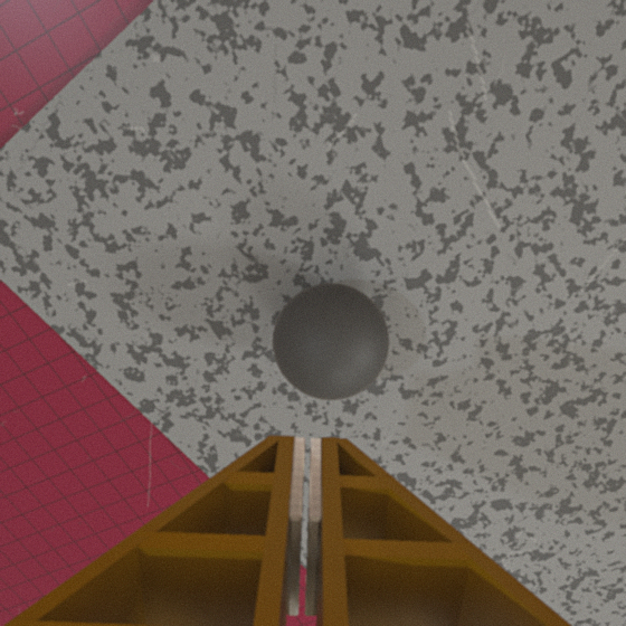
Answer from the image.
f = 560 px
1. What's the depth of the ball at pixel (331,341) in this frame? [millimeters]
141
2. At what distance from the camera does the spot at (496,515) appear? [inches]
8.0
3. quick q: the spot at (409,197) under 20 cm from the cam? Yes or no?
Yes.
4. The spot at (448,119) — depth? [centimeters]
14.7
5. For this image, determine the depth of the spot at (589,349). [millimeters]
175
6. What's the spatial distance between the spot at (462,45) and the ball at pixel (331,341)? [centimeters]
8.1
